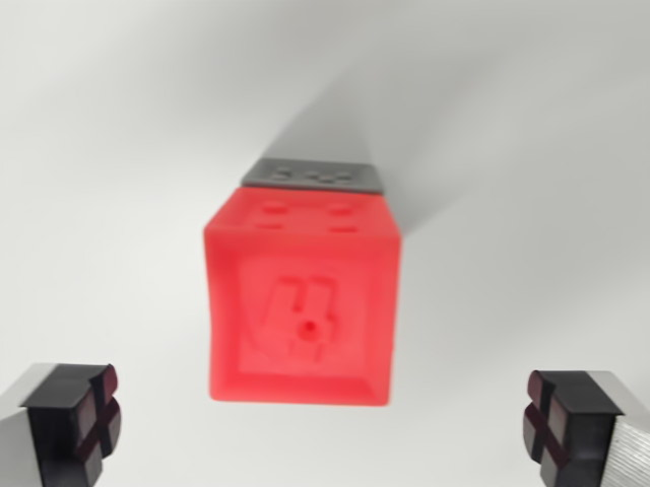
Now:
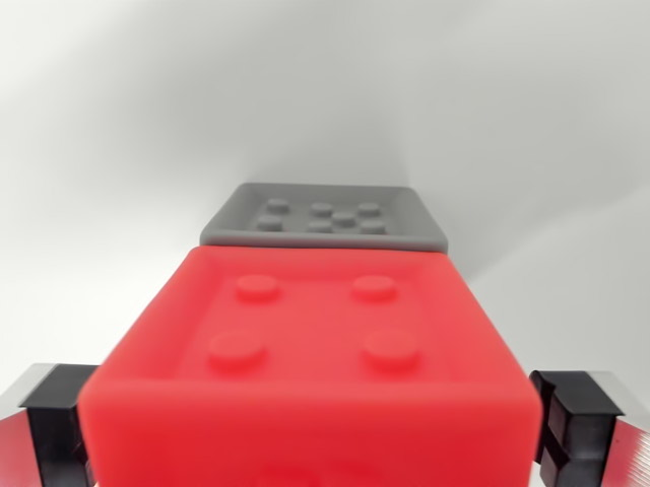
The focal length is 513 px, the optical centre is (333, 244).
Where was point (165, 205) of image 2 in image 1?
[208, 171]
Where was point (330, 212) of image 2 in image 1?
[317, 176]
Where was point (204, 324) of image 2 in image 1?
[251, 212]
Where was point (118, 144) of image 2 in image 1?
[180, 129]
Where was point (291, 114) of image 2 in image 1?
[295, 113]
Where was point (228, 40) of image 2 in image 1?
[255, 64]
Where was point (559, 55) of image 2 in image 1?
[468, 81]
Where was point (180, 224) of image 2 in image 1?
[217, 185]
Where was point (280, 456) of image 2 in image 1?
[288, 260]
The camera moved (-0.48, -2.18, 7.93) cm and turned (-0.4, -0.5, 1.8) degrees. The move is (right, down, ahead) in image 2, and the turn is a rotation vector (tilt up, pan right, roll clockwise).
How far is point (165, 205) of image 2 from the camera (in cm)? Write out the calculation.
In image 1: (208, 171)
Lens distortion: small
Without the rotation = (208, 171) rotated by (0.4, 0.5, -1.8) degrees = (210, 171)
Shift in x = 210 - 165 = 45 px
Pixels from centre = 210 - 333 = -123 px
Depth = (focal length * move right - pixels from centre * move ahead) / shift = (513 * (-0.48) - (-123) * 7.93) / 45 = (-246.24 - (-975.39)) / 45 = 729.15 / 45 = 16.2 cm
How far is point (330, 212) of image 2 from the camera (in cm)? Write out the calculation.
In image 1: (317, 176)
Lens distortion: small
Without the rotation = (317, 176) rotated by (0.4, 0.5, -1.8) degrees = (319, 173)
Shift in y = 173 - 212 = -39 px
Pixels from centre = 173 - 244 = -71 px
Depth = (focal length * move down - pixels from centre * move ahead) / shift = (513 * (-2.18) - (-71) * 7.93) / (-39) = (-1118.34 - (-563.03)) / (-39) = -555.31 / (-39) = 14.2 cm
